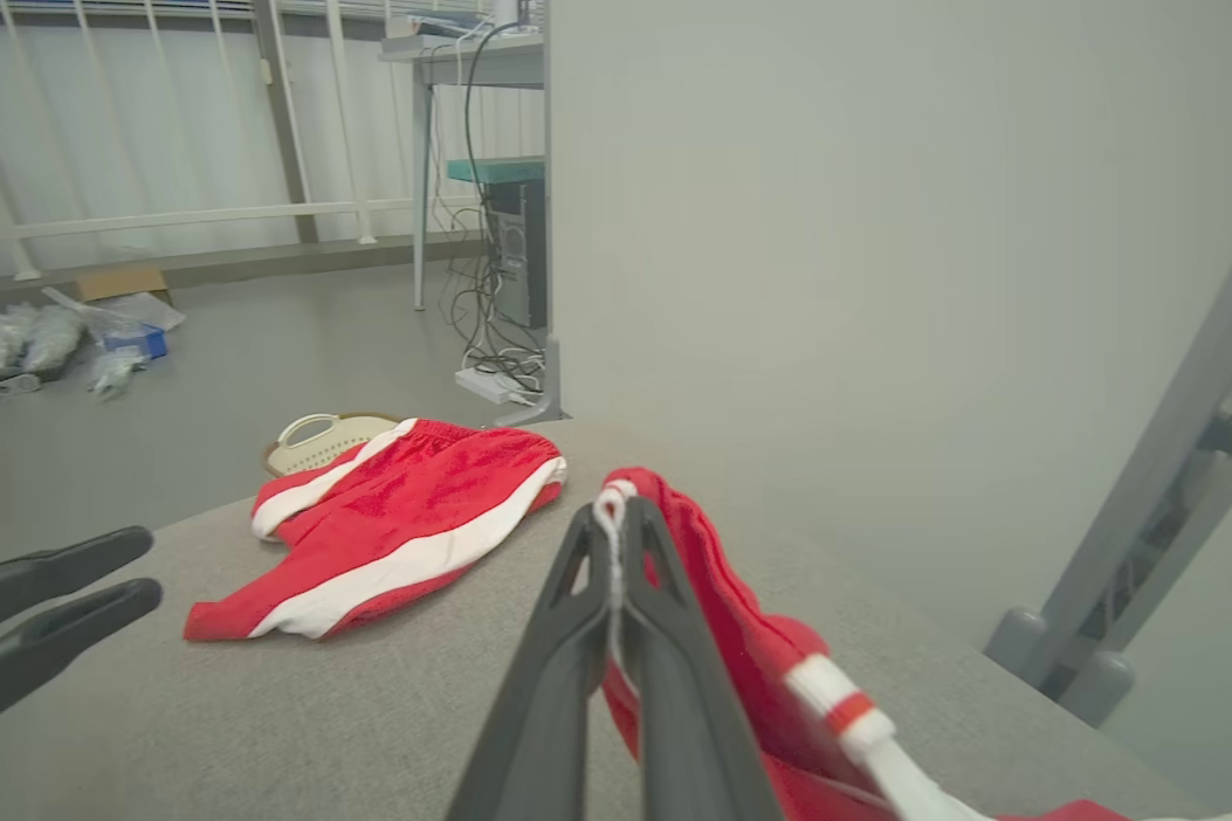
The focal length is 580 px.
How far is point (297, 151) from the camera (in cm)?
214.6
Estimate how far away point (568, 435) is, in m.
0.59
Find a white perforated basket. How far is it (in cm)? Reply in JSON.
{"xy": [319, 439], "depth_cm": 102.8}
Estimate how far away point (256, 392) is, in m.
1.44
